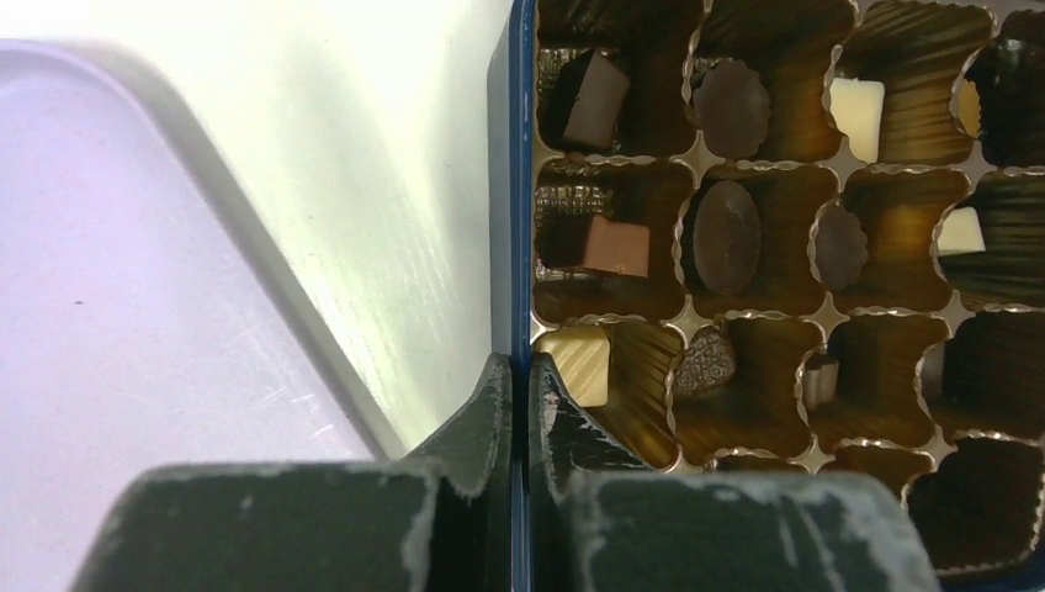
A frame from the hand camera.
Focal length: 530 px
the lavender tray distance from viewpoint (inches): 6.3
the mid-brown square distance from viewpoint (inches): 5.5
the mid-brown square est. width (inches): 0.5
